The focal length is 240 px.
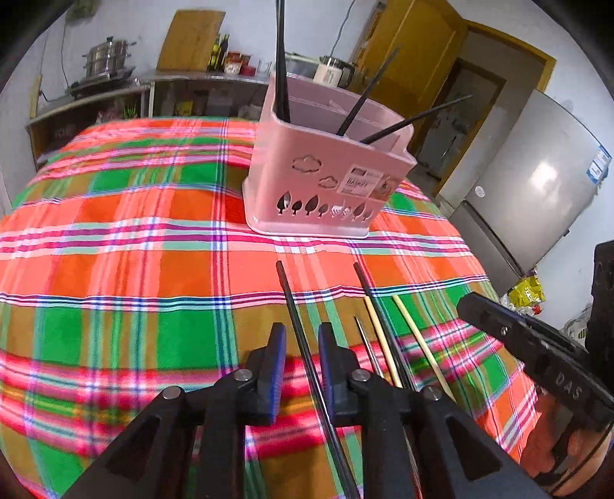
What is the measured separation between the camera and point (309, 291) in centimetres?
19.7

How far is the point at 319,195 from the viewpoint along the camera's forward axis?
21.0 cm

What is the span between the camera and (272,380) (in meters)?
0.08

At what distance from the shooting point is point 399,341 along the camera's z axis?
7.57 inches

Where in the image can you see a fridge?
(537,200)

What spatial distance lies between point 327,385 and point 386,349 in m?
0.12

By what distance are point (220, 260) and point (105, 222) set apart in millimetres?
130

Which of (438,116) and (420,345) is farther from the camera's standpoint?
(438,116)

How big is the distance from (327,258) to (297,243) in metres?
0.03

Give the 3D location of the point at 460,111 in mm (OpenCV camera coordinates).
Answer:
(2457, -2480, 2472)

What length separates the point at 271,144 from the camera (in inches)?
6.41

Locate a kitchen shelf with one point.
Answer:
(115,88)

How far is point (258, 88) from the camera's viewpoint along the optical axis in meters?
1.17

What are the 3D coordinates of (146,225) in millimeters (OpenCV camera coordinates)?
(-145, -39, 178)

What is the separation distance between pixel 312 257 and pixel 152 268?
14.4 cm

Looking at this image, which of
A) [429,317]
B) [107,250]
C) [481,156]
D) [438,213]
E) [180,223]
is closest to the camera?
[107,250]

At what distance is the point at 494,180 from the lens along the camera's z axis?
0.77 metres

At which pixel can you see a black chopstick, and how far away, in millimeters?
(288,288), 191 millimeters

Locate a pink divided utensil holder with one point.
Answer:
(326, 184)

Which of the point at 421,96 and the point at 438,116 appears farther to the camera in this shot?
the point at 438,116

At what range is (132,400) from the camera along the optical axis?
0.327ft
